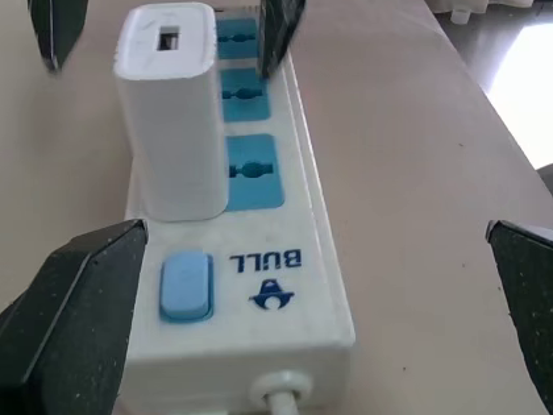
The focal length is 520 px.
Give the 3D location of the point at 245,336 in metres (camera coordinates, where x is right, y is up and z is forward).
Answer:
(-0.007, -0.030, 0.122)

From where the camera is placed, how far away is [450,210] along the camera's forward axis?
0.201 meters

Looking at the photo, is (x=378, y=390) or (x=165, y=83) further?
(x=378, y=390)

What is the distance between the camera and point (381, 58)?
0.277 meters

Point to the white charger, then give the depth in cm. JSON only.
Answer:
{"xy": [171, 107], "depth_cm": 11.9}

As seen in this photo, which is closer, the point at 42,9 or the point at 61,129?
the point at 42,9

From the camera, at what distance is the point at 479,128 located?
236 mm

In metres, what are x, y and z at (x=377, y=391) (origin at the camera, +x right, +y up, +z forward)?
(0.029, -0.054, 0.151)

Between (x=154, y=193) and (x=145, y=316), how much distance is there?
1.28 inches

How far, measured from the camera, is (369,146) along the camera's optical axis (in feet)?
0.741

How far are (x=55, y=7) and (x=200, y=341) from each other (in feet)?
0.417

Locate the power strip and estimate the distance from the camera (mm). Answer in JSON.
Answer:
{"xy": [240, 277], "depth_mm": 133}

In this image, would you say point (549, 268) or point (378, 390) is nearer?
point (549, 268)

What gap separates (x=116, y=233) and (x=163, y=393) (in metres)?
0.056

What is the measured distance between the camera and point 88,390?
73 millimetres

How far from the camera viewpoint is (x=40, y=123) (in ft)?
0.770

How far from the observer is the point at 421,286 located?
17.5cm

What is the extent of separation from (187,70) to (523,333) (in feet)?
0.280

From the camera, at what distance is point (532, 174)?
21.4 cm
